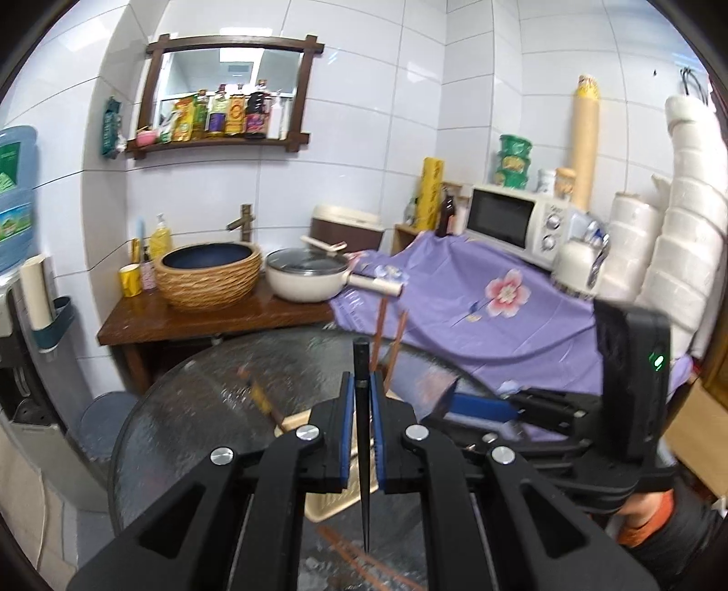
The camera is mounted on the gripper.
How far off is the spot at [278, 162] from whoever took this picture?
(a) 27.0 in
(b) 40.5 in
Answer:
b
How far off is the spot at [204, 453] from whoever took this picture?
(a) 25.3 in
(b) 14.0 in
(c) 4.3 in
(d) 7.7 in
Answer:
b
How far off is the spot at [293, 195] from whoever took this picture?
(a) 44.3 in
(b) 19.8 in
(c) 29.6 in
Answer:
a
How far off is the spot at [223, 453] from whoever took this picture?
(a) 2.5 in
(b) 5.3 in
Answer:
a
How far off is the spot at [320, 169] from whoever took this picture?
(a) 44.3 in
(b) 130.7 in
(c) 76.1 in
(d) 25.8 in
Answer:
a
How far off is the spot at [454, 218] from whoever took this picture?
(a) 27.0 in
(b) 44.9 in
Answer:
b
